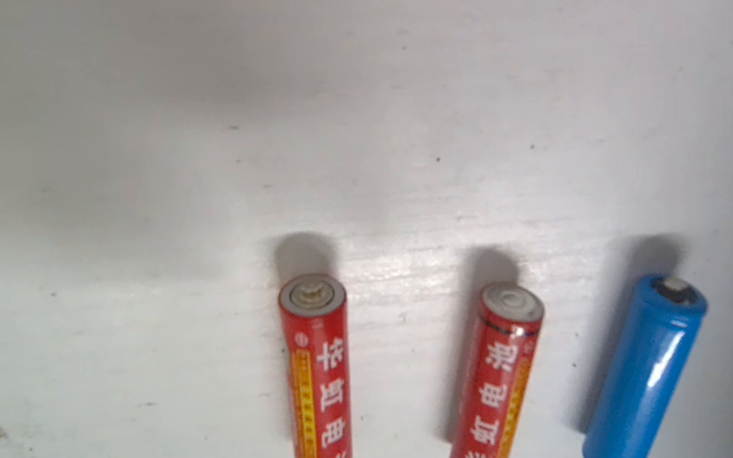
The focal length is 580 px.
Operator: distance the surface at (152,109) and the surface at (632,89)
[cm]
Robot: 8.7 centimeters
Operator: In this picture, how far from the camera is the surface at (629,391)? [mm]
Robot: 133 millimeters
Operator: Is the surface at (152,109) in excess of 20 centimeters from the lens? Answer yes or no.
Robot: no
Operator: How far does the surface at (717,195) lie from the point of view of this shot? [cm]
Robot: 12.3 centimeters
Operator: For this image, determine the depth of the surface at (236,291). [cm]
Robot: 11.9 centimeters
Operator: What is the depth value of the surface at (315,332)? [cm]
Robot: 11.0 centimeters
